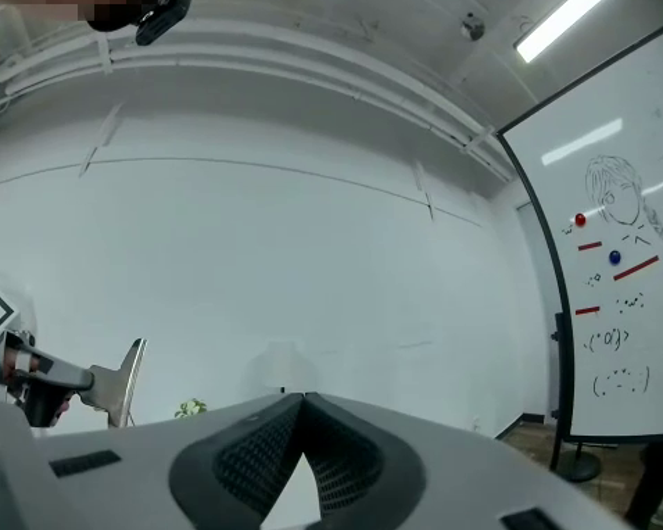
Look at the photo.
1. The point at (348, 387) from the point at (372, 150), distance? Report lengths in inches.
73.2
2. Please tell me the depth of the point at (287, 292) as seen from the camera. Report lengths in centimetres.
103.5
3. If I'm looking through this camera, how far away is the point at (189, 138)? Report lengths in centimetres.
111.9
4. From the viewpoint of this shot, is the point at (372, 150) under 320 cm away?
yes
